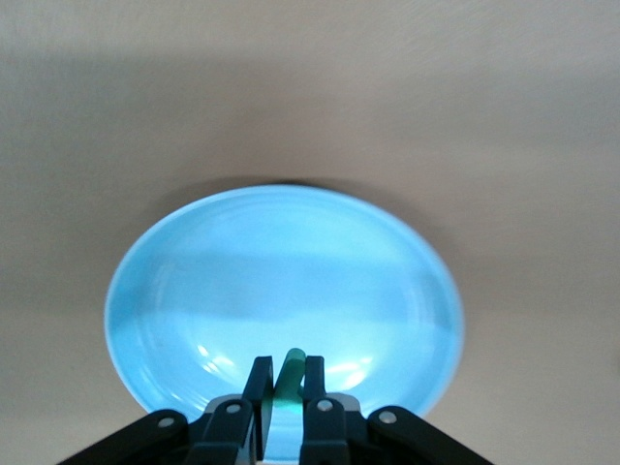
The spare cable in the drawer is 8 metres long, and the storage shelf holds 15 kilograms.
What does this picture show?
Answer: A black robot gripper holds a small green object with a rounded end over a shiny blue plate on a plain, light surface.
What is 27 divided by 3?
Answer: 27 divided by 3 is 9.
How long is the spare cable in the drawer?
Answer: The spare cable is 8 metres long.
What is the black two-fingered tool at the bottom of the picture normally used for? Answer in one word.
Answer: Gripping
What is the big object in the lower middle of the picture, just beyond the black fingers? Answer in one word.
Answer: Plate
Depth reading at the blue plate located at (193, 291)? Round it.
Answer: That's 22 cm.
